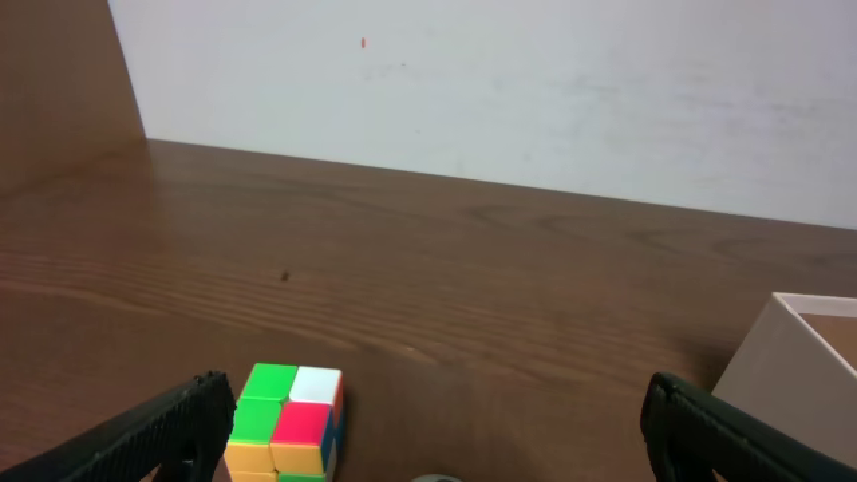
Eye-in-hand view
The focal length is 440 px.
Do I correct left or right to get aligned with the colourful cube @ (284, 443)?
left
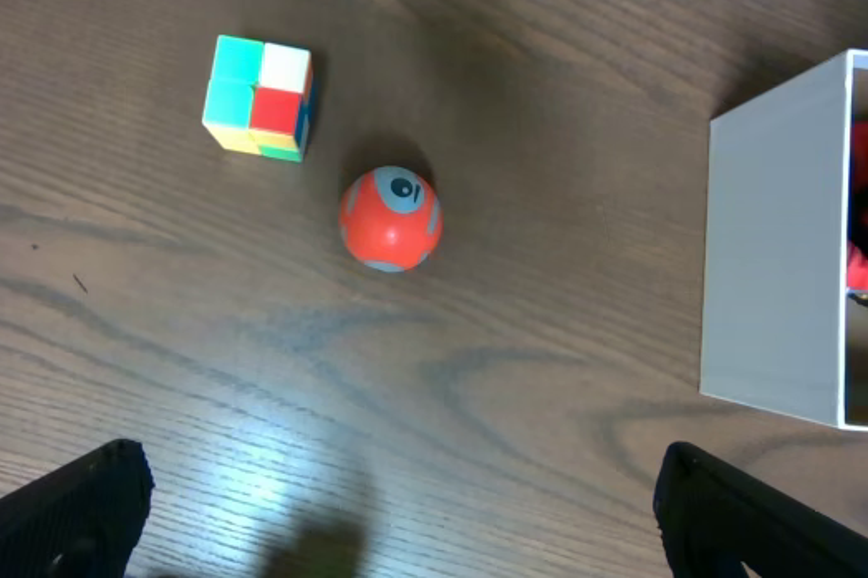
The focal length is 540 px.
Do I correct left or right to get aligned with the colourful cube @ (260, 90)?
left
